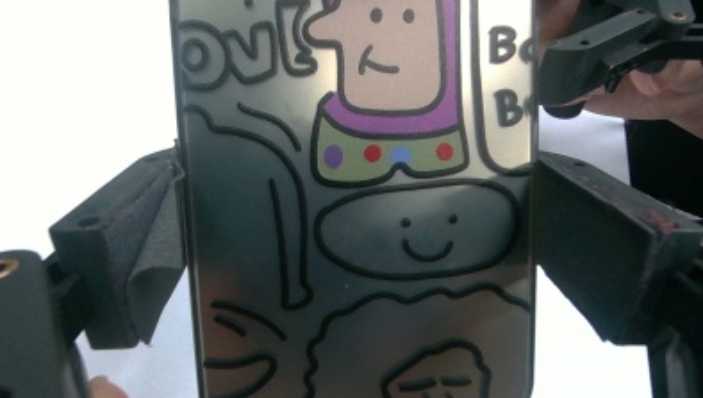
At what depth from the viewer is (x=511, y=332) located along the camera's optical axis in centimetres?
8.9

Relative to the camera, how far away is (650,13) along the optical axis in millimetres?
142

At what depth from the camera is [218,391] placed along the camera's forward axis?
85mm

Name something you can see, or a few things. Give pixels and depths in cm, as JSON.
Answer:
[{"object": "case", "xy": [354, 186], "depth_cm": 8.1}]

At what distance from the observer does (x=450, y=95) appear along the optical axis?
82 mm

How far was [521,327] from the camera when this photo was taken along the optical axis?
89mm

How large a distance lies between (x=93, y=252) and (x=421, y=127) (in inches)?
2.56

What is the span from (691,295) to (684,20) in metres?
0.125

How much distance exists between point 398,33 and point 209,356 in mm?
79

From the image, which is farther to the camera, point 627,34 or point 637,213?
point 627,34

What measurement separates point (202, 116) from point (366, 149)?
3.4cm

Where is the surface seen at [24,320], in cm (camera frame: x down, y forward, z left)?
(1.7, 5.1, 4.5)

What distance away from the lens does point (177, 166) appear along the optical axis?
0.081 metres

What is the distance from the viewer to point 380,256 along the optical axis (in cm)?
8.3

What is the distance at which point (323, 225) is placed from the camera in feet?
0.263

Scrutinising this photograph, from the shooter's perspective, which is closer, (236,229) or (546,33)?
(236,229)

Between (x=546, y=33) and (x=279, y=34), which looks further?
(x=546, y=33)

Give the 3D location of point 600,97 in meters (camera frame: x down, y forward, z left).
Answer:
(-0.061, 0.234, -0.149)
